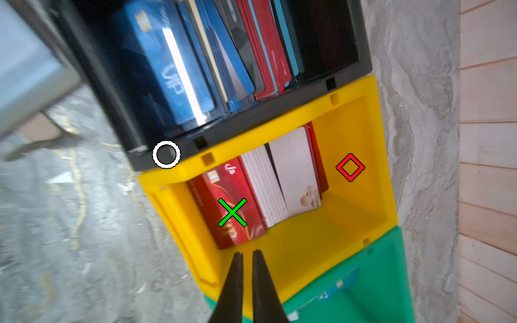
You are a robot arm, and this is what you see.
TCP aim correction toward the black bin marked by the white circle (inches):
1.7 left, then 1.7 up
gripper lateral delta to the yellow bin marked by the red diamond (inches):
3.8 right
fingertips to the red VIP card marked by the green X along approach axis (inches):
3.1
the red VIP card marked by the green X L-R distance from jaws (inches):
0.5 left
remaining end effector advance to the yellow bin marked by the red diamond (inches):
3.2
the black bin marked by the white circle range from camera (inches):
4.0
